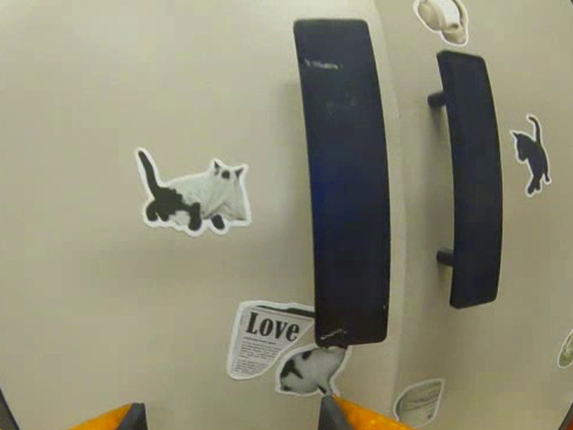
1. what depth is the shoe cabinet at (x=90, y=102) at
About 15.4 centimetres from the camera.
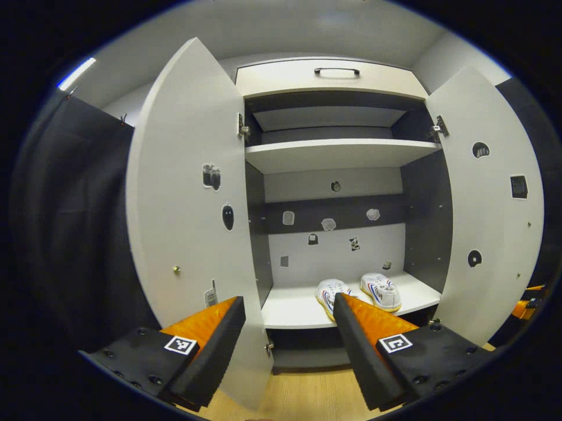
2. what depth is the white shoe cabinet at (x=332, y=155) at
About 44.5 centimetres from the camera.
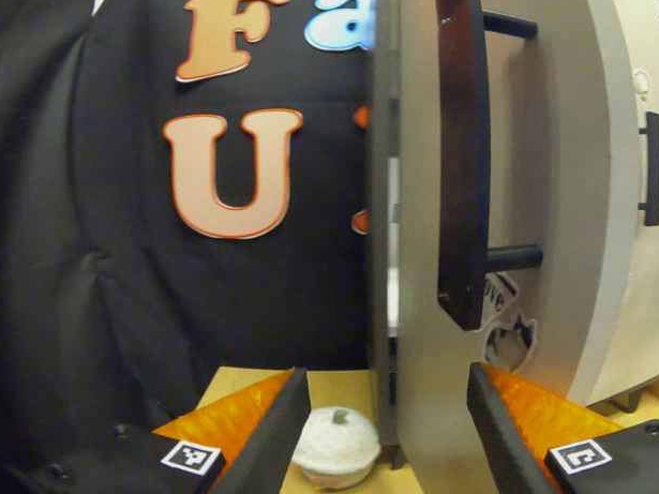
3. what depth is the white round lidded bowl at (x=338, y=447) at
About 36.4 centimetres from the camera.
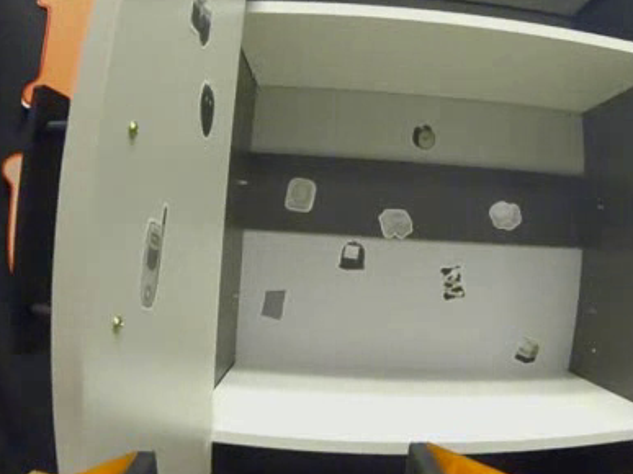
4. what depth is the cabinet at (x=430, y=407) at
About 52.2 centimetres from the camera.
